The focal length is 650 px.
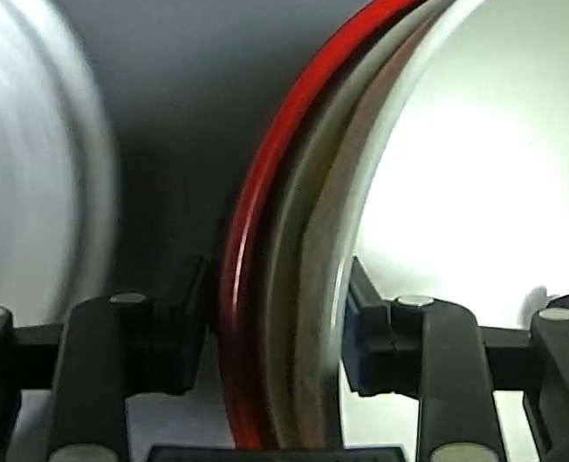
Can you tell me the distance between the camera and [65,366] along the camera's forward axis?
0.084 meters

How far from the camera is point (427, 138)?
0.562 feet

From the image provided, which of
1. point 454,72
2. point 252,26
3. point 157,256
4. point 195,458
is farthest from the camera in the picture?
point 252,26

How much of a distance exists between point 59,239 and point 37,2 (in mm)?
82

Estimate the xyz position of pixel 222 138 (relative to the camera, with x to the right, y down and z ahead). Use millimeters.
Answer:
(-25, -38, 266)

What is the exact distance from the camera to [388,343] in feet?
0.340

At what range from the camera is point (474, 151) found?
7.02 inches

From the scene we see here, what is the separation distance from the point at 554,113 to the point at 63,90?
0.519ft

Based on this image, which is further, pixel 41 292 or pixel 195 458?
pixel 41 292

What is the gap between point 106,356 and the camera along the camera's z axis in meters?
0.088

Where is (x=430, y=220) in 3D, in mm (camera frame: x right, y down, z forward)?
(41, -2, 179)

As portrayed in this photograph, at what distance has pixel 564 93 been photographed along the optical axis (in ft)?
0.555

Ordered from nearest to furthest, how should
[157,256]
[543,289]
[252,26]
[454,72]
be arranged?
[454,72]
[543,289]
[157,256]
[252,26]

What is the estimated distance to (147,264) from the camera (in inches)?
9.76

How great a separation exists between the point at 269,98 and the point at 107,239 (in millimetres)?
106

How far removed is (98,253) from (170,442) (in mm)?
85

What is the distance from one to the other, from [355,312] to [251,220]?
0.030 meters

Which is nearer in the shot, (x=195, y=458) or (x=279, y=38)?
(x=195, y=458)

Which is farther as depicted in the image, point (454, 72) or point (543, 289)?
point (543, 289)

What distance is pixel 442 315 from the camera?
3.91 inches

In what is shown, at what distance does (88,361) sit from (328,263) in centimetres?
4.1

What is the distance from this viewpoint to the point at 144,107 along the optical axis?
25.4 cm

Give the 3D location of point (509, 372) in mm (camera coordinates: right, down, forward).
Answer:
(35, 23, 98)
